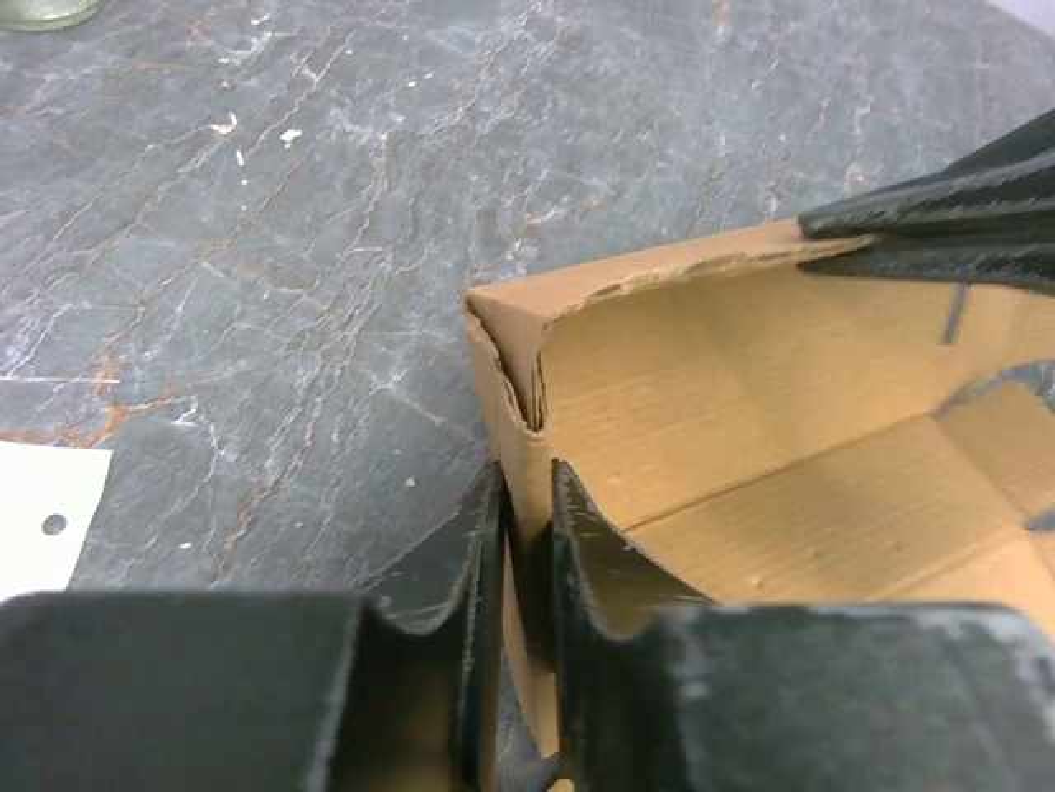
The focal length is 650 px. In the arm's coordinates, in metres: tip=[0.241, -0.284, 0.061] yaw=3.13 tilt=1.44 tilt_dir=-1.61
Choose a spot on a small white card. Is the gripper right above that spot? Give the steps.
Small white card: at (50, 485)
Where the gripper would land: (495, 555)
Gap right in the image ~ -0.123 m
Gap up in the image ~ 0.011 m
Image right, in the arm's axes = (cos(yaw), sin(yaw)) = (cos(3.13), sin(3.13)) = (-1.000, 0.012)
Image up, in the arm's axes = (-sin(yaw), cos(yaw)) = (-0.012, -1.000)
Move = gap right * image right + gap up * image up = -0.123 * (-1.000, 0.012) + 0.011 * (-0.012, -1.000) = (0.123, -0.012) m
Goal = tip + move = (0.241, -0.284) + (0.123, -0.012) = (0.364, -0.296) m
Distance to move = sqrt(0.123**2 + (-0.012)**2) = 0.124 m
Lined up (within 0.02 m)? 0.124 >= 0.02, so no
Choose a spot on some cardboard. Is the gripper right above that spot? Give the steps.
Cardboard: at (874, 494)
Where the gripper would land: (495, 555)
Gap right in the image ~ 0.133 m
Gap up in the image ~ 0.028 m
Image right, in the arm's axes = (cos(yaw), sin(yaw)) = (cos(3.13), sin(3.13)) = (-1.000, 0.012)
Image up, in the arm's axes = (-sin(yaw), cos(yaw)) = (-0.012, -1.000)
Move = gap right * image right + gap up * image up = 0.133 * (-1.000, 0.012) + 0.028 * (-0.012, -1.000) = (-0.133, -0.026) m
Goal = tip + move = (0.241, -0.284) + (-0.133, -0.026) = (0.108, -0.310) m
Distance to move = sqrt((-0.133)**2 + (-0.026)**2) = 0.136 m
Lined up (within 0.02 m)? 0.136 >= 0.02, so no
